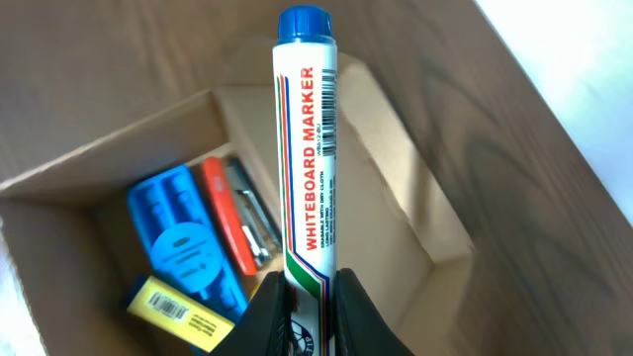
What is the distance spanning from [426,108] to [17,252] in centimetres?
33.8

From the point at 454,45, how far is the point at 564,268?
0.841 feet

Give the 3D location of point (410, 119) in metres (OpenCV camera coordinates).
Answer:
(0.099, -0.058, 0.326)

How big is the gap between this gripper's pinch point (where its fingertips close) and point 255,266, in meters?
0.178

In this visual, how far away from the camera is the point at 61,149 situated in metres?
0.275

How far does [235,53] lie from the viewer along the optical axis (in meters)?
0.313

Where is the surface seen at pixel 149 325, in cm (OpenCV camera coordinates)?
(-13.3, 12.1, 25.8)

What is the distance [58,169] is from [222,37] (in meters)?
0.195

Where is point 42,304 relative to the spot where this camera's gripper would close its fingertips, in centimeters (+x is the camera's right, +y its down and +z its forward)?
(-14.6, 3.4, 7.7)

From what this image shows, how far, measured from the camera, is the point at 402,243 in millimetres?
300

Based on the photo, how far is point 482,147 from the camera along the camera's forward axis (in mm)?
331

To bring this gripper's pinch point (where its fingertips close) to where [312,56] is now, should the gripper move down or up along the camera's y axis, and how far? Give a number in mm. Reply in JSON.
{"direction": "up", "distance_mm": 63}

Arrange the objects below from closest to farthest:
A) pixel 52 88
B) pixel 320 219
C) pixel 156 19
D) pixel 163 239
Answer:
1. pixel 320 219
2. pixel 163 239
3. pixel 52 88
4. pixel 156 19

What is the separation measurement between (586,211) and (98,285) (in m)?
0.455

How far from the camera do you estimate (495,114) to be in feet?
1.116

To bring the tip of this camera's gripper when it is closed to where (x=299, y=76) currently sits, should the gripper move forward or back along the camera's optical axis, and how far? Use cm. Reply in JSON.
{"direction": "back", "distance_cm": 1.9}

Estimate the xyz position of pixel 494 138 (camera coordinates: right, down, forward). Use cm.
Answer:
(18.9, -3.9, 33.5)

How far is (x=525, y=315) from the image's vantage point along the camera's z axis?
0.305 m

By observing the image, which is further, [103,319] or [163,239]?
[163,239]

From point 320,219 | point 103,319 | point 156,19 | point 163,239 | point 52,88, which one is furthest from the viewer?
point 156,19

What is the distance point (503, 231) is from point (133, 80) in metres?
0.385

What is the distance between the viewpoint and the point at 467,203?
317 millimetres

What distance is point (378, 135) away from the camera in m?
0.295

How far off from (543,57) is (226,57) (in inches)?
13.15

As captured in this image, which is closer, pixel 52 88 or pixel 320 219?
pixel 320 219

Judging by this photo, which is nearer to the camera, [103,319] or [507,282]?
[103,319]

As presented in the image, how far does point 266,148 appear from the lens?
0.296 metres
